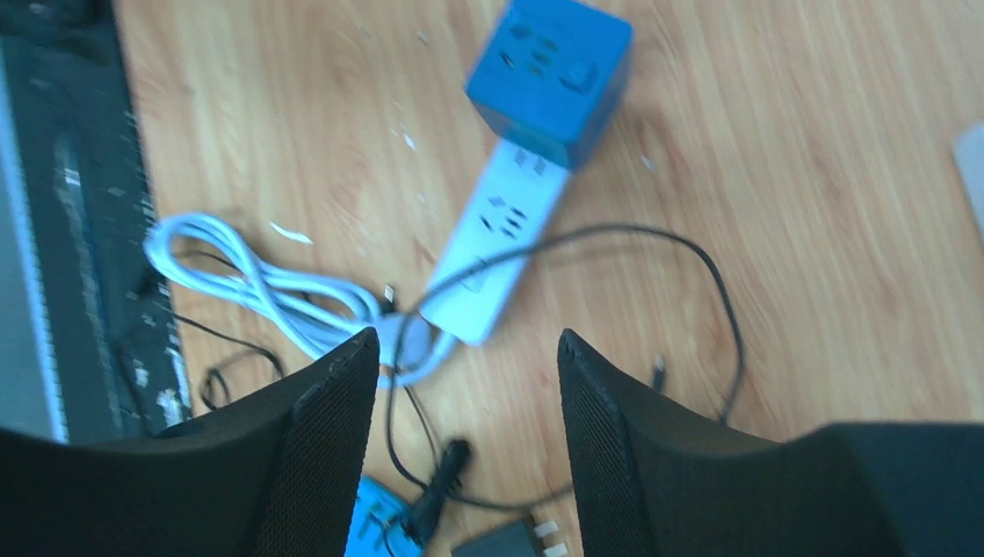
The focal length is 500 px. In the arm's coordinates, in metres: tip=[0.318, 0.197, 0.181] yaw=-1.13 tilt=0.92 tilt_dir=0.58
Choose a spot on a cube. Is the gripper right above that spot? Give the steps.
Cube: at (551, 76)
Going straight down, the gripper lands at: (527, 316)
Error right in the picture: about 0.021 m
Error up in the picture: about 0.111 m
Picture right, in the arm's axes = (cos(yaw), sin(yaw)) = (cos(-1.13), sin(-1.13)) = (0.427, -0.904)
Picture up, in the arm's axes = (-sin(yaw), cos(yaw)) = (0.904, 0.427)
Move = error right * picture right + error up * picture up = 0.021 * (0.427, -0.904) + 0.111 * (0.904, 0.427) = (0.109, 0.028) m
Goal = tip + move = (0.318, 0.197) + (0.109, 0.028) = (0.427, 0.225) m
Length of the move = sqrt(0.109^2 + 0.028^2) = 0.113 m
Lined up (within 0.02 m)? 0.113 >= 0.02, so no
